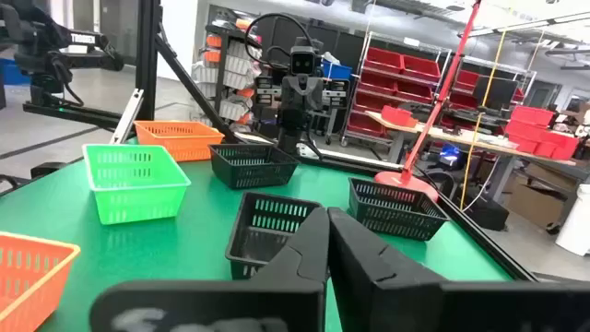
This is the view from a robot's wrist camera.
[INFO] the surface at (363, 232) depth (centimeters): 8.2
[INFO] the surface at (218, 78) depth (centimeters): 265.8
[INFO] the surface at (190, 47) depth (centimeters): 408.7
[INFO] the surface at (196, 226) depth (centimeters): 40.5
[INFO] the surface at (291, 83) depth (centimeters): 54.9
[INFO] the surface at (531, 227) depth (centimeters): 286.2
